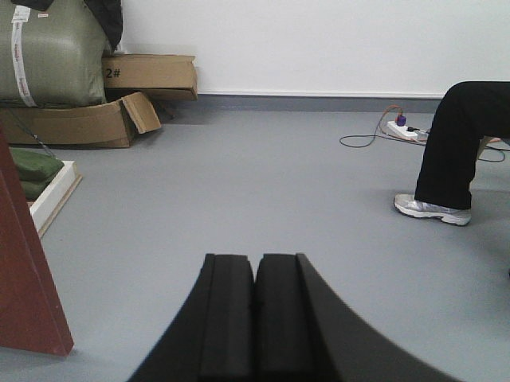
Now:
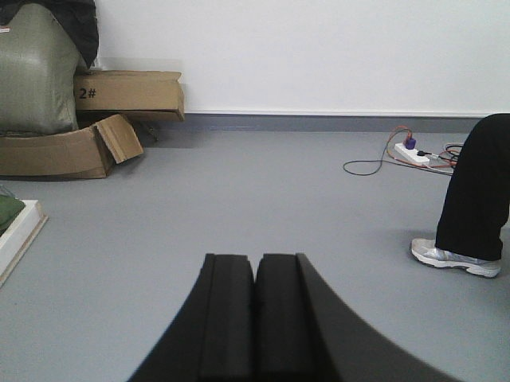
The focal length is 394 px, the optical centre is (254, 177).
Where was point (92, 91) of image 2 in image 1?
[117, 71]
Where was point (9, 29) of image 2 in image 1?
[48, 15]
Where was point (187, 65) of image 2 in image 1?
[200, 50]
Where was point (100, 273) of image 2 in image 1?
[130, 218]
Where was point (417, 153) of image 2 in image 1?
[407, 129]
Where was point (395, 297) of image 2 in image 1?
[379, 238]
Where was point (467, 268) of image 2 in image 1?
[442, 217]
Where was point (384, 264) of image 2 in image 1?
[371, 215]
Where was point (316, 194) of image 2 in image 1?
[315, 162]
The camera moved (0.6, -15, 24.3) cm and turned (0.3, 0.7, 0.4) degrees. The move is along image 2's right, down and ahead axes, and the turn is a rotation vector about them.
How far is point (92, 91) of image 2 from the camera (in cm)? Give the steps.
Same point in image 1: (117, 71)
Lens distortion: small
Corrected for the turn = (117, 71) rotated by (-0.3, -0.7, -0.4) degrees = (111, 74)
Disparity in x = 111 - 92 = 19 px
Pixels from centre = 111 - 254 = -143 px
Depth = (focal length * move right - pixels from centre * move ahead) / disparity = (394 * 0.6 - (-143) * 24.3) / 19 = (236.4 - (-3474.9)) / 19 = 3711.3 / 19 = 195.3 cm
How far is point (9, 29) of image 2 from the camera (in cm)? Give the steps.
Same point in image 1: (48, 15)
Lens distortion: small
Corrected for the turn = (48, 15) rotated by (-0.3, -0.7, -0.4) degrees = (41, 18)
Disparity in x = 41 - 9 = 32 px
Pixels from centre = 41 - 254 = -213 px
Depth = (focal length * move right - pixels from centre * move ahead) / disparity = (394 * 0.6 - (-213) * 24.3) / 32 = (236.4 - (-5175.9)) / 32 = 5412.3 / 32 = 169.1 cm
